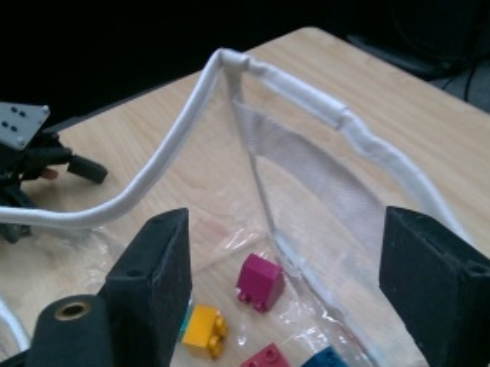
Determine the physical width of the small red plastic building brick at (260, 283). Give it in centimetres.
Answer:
3.8 centimetres
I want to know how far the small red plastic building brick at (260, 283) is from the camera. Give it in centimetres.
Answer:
30.8 centimetres
